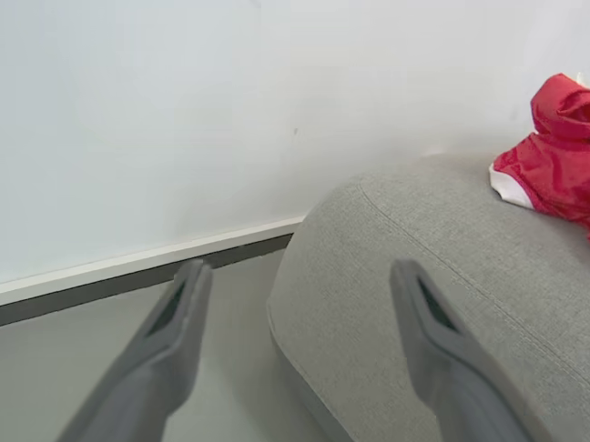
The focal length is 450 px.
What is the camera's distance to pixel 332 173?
0.847m

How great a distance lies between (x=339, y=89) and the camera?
71.2cm

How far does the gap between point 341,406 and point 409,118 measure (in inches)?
23.75

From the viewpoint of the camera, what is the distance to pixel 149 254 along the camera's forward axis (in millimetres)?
665

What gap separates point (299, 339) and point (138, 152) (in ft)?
0.998

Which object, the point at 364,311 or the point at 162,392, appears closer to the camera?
the point at 162,392

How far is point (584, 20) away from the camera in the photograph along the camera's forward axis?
3.566ft

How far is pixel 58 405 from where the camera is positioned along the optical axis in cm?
51.4

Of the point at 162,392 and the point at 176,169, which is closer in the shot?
the point at 162,392

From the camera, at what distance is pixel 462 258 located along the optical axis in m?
0.398

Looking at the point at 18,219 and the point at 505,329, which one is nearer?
the point at 505,329

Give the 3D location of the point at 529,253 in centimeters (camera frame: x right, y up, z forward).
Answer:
(21.3, -3.0, 40.2)

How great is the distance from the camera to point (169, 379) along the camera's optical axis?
3.22 inches

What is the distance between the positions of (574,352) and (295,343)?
286 mm

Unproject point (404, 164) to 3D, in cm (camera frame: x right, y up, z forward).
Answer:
(12.6, 6.5, 51.6)

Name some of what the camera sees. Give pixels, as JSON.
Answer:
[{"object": "sofa", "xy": [526, 384]}]

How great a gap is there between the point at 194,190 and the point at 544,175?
17.65 inches

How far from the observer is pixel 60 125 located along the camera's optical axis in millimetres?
476
